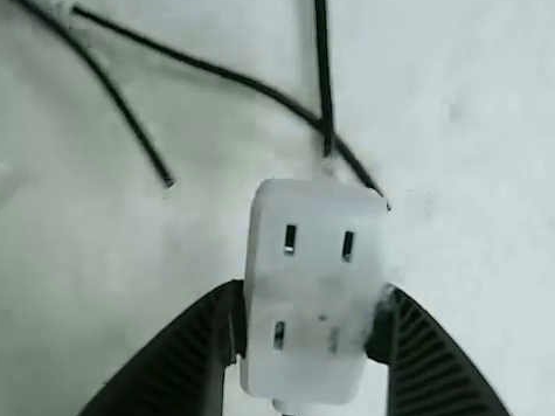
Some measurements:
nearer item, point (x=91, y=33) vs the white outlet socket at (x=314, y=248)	the white outlet socket at (x=314, y=248)
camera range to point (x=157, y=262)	21.6 centimeters
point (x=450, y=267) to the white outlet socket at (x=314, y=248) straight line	10.2 centimeters
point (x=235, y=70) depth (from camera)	19.5 centimeters
